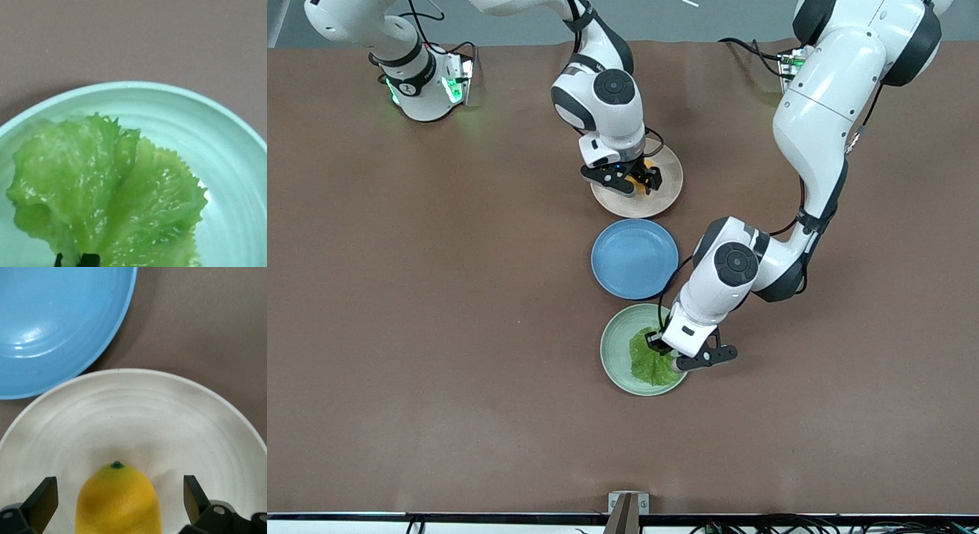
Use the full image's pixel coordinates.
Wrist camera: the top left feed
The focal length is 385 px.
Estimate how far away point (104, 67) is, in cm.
19.4
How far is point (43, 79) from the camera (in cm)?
18.5
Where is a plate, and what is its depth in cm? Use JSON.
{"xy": [246, 192], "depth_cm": 20.1}
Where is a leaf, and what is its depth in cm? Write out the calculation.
Location: (108, 200)
Opposite edges: (13, 160), (196, 248)
Size in the image = sqrt((196 - 13)^2 + (248 - 160)^2) = 203 px
Actual size: about 8.6 cm
Depth = focal length * actual size / size in the image = 385 * 8.6 / 203 = 16.3 cm
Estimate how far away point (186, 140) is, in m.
0.190
